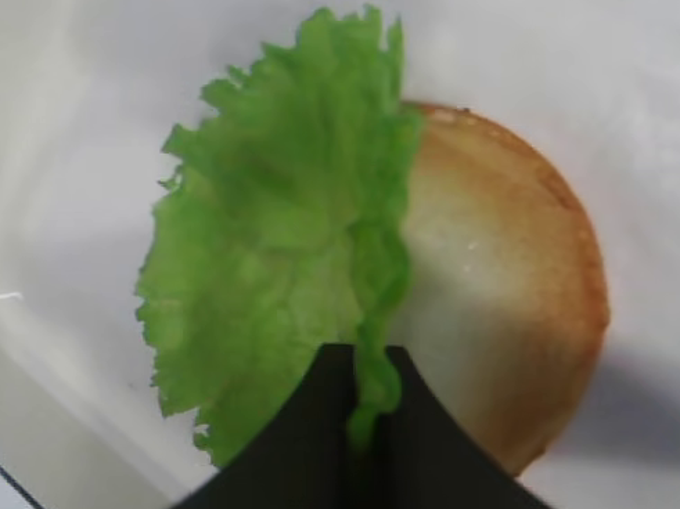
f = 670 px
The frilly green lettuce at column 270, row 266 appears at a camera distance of 0.149 meters.
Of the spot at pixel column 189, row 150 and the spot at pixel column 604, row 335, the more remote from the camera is the spot at pixel column 189, row 150.
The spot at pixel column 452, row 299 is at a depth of 0.141 meters.
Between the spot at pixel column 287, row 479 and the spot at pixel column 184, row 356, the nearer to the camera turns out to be the spot at pixel column 287, row 479.
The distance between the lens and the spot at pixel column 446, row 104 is 0.152 meters.
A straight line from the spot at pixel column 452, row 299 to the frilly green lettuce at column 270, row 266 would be 0.040 meters long.
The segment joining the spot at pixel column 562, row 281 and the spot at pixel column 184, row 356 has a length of 0.087 meters.
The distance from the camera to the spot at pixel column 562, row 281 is 0.132 meters.
